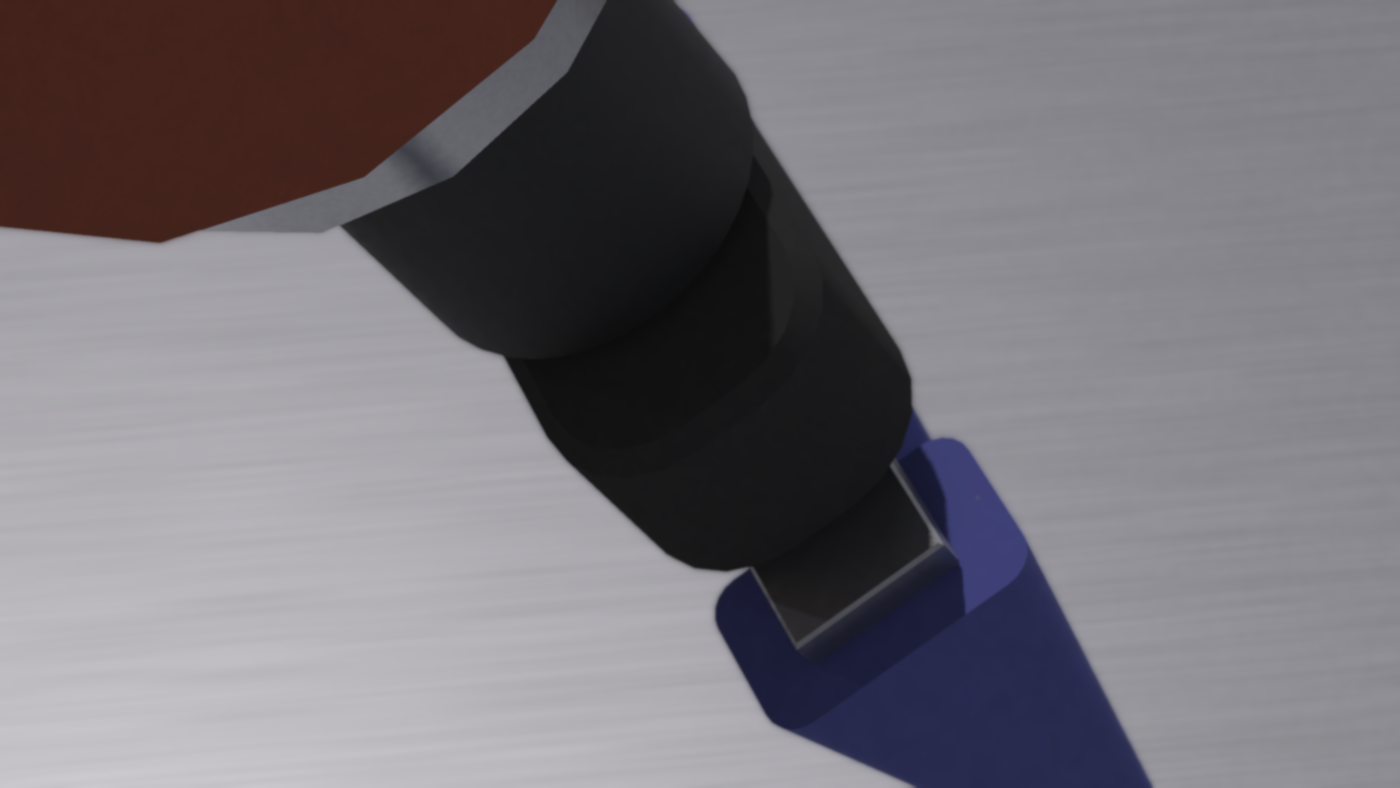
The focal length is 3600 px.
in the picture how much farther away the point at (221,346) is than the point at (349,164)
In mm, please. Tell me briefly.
Something like 751 mm.

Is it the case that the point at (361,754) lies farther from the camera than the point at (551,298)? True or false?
True.

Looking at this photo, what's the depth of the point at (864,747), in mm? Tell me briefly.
Around 464 mm.

